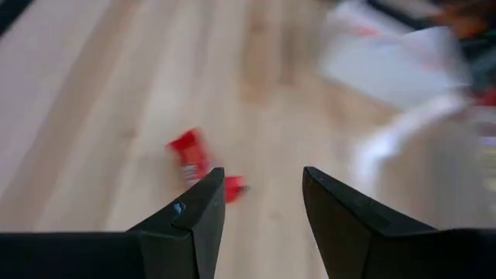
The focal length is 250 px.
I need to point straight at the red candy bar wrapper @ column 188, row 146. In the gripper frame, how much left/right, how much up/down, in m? 0.063 m to the left, 0.030 m down
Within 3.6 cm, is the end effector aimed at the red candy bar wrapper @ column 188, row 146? No
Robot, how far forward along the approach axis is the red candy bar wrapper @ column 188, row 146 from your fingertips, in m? 0.114 m
